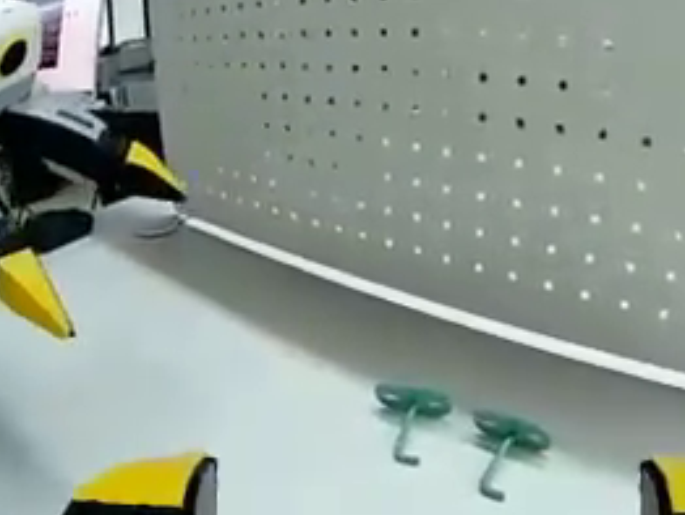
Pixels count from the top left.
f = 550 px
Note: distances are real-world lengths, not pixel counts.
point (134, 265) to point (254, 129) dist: 19 cm
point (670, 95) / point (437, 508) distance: 24 cm
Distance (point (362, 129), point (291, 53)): 9 cm
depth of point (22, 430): 31 cm
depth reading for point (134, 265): 53 cm
